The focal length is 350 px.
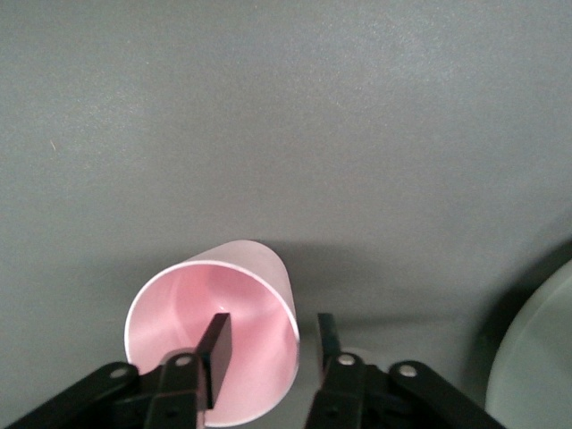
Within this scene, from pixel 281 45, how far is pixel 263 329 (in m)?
0.17

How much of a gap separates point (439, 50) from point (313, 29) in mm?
76

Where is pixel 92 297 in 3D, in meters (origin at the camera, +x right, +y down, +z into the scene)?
(-0.132, 0.055, 0.231)

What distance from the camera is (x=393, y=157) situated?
21.2cm

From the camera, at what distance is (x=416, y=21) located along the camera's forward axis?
0.662ft

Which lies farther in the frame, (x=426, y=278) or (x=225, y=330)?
(x=426, y=278)

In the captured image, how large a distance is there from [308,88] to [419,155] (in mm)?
79

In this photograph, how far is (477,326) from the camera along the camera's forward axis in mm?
222

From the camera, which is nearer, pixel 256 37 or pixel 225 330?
pixel 225 330

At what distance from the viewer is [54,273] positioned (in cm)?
23.1

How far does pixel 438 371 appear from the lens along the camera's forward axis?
8.94 inches

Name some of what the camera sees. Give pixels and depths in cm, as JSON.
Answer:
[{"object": "small pale-pink plastic cup", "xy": [255, 335], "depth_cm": 19.5}]

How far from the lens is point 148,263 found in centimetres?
22.7

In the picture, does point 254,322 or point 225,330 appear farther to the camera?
point 254,322

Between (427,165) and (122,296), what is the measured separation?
8.45 inches

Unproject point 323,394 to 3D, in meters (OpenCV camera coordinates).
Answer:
(0.010, 0.049, 0.094)

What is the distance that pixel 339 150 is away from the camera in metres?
0.21

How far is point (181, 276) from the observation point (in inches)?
6.93
